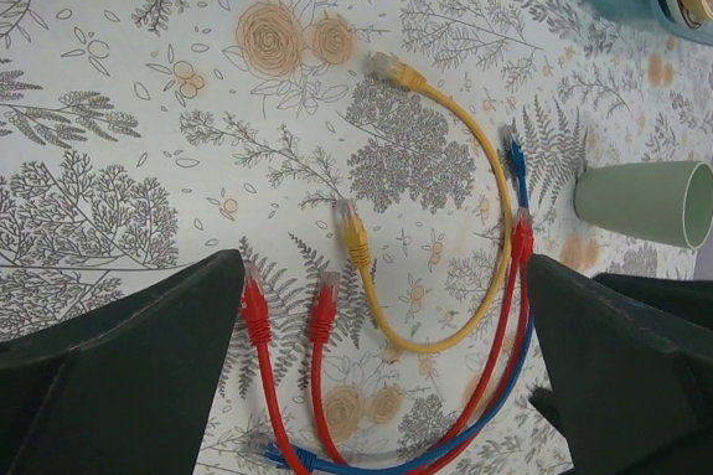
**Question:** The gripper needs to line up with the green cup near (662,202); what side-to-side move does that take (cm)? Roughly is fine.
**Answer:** right 23 centimetres

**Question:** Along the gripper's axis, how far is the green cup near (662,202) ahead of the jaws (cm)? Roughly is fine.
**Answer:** about 18 centimetres

